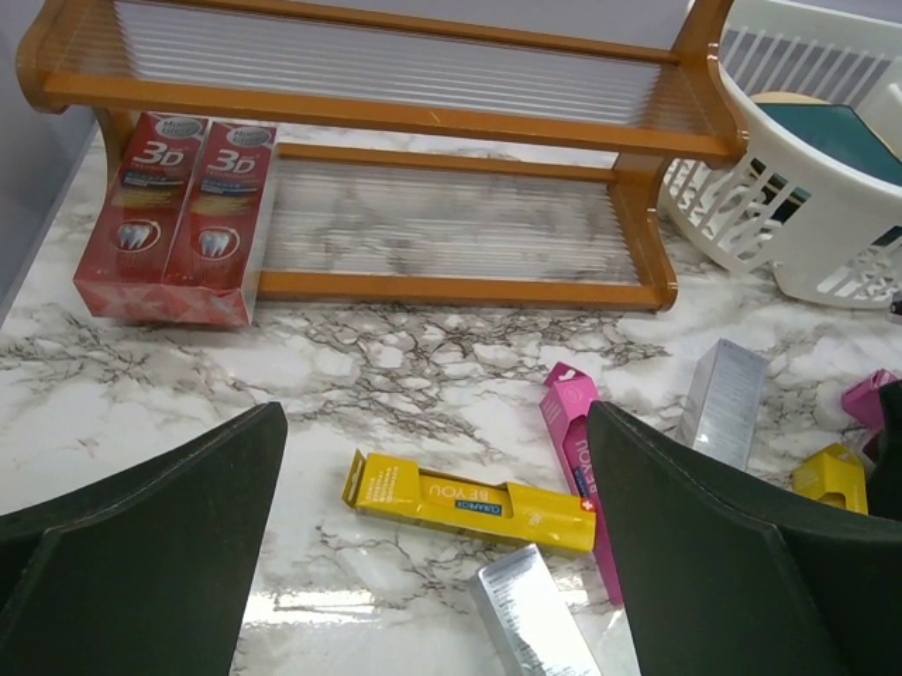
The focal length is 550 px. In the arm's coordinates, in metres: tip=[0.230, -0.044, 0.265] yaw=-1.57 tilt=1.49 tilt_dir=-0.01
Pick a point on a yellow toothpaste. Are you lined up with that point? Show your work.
Yellow toothpaste: pixel (386, 486)
Spot straight below the gripper: (380, 597)
Gap right in the image ~ -0.003 m
Gap up in the image ~ 0.061 m
Image right, in the arm's axes = (cos(yaw), sin(yaw)) = (cos(-1.57), sin(-1.57)) = (0.001, -1.000)
Image up, in the arm's axes = (-sin(yaw), cos(yaw)) = (1.000, 0.001)
Move = gap right * image right + gap up * image up = -0.003 * (0.001, -1.000) + 0.061 * (1.000, 0.001) = (0.061, 0.003) m
Target = tip + move = (0.230, -0.044) + (0.061, 0.003) = (0.291, -0.041) m
Distance to move = sqrt(0.061**2 + 0.003**2) = 0.061 m
Lined up (within 0.02 m)? 0.061 >= 0.02, so no
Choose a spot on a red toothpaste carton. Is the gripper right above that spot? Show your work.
Red toothpaste carton: pixel (212, 275)
Spot straight below the gripper: (380, 597)
Gap right in the image ~ -0.138 m
Gap up in the image ~ 0.193 m
Image right, in the arm's axes = (cos(yaw), sin(yaw)) = (cos(-1.57), sin(-1.57)) = (0.001, -1.000)
Image up, in the arm's axes = (-sin(yaw), cos(yaw)) = (1.000, 0.001)
Move = gap right * image right + gap up * image up = -0.138 * (0.001, -1.000) + 0.193 * (1.000, 0.001) = (0.193, 0.138) m
Target = tip + move = (0.230, -0.044) + (0.193, 0.138) = (0.423, 0.094) m
Distance to move = sqrt(0.193**2 + 0.138**2) = 0.237 m
Lined up (within 0.02 m)? 0.237 >= 0.02, so no
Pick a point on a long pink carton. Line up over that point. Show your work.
Long pink carton: pixel (568, 400)
Spot straight below the gripper: (380, 597)
Gap right in the image ~ 0.128 m
Gap up in the image ~ 0.134 m
Image right, in the arm's axes = (cos(yaw), sin(yaw)) = (cos(-1.57), sin(-1.57)) = (0.001, -1.000)
Image up, in the arm's axes = (-sin(yaw), cos(yaw)) = (1.000, 0.001)
Move = gap right * image right + gap up * image up = 0.128 * (0.001, -1.000) + 0.134 * (1.000, 0.001) = (0.134, -0.128) m
Target = tip + move = (0.230, -0.044) + (0.134, -0.128) = (0.364, -0.172) m
Distance to move = sqrt(0.134**2 + (-0.128)**2) = 0.185 m
Already lined up (within 0.02 m)? 0.185 >= 0.02, so no
